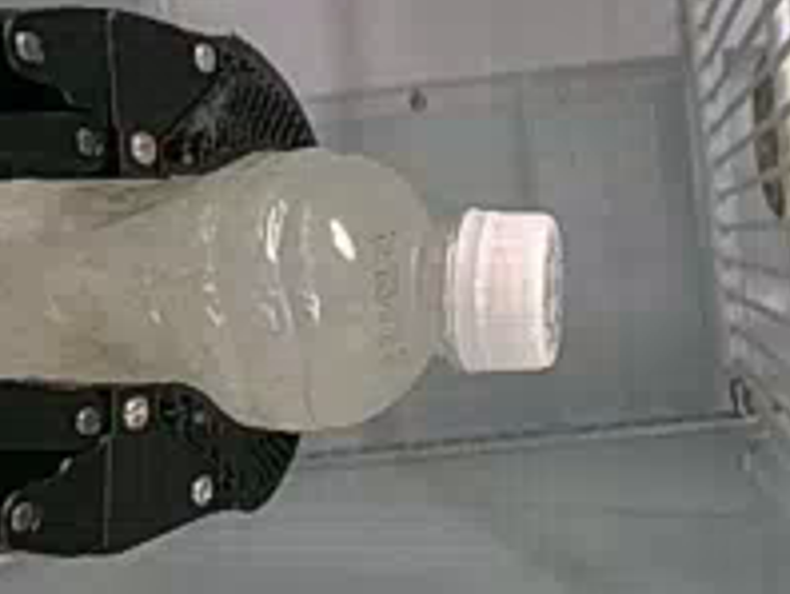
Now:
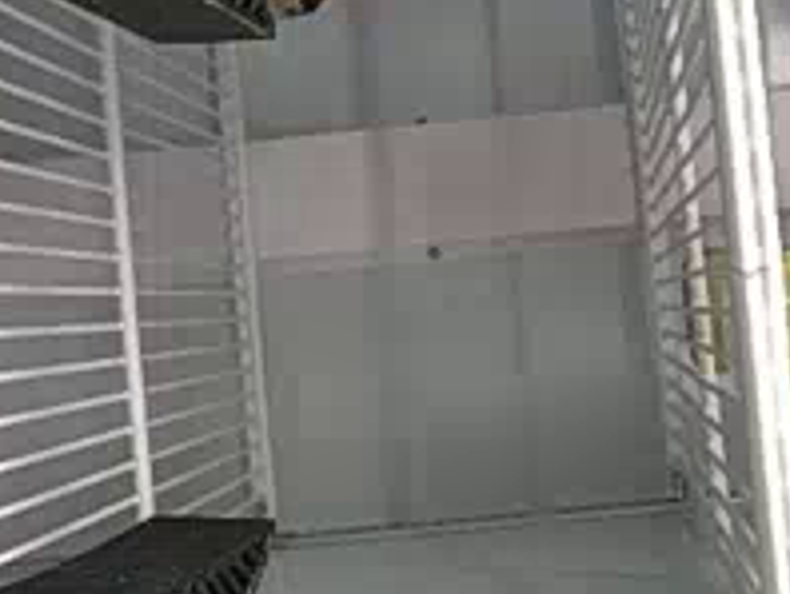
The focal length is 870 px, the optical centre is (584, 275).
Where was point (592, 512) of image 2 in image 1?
[625, 430]
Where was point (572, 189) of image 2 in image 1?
[596, 8]
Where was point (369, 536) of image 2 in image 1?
[335, 461]
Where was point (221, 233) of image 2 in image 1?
hidden
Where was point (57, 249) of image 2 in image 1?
out of view
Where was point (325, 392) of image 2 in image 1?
hidden
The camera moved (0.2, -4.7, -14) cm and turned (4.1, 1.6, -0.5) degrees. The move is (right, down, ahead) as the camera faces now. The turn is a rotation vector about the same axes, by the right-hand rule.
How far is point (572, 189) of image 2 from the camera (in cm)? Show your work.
Match in image 1: (596, 8)
Lens distortion: small
With the camera's turn undone = (596, 8) rotated by (-4.1, -1.6, 0.5) degrees = (574, 75)
Shift in y = 75 - 189 = -114 px
Pixels from centre = 75 - 275 = -200 px
Depth = (focal length * move down - pixels from centre * move ahead) / shift = (870 * (-4.7) - (-200) * (-14)) / (-114) = (-4089 - 2800) / (-114) = -6889 / (-114) = 60.4 cm
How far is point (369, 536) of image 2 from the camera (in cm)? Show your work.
Match in image 1: (335, 461)
Lens distortion: small
With the camera's turn undone = (335, 461) rotated by (-4.1, -1.6, 0.5) degrees = (302, 527)
Shift in x = 302 - 369 = -67 px
Pixels from centre = 302 - 584 = -282 px
Depth = (focal length * move right - pixels from centre * move ahead) / shift = (870 * 0.2 - (-282) * (-14)) / (-67) = (174 - 3948) / (-67) = -3774 / (-67) = 56.3 cm
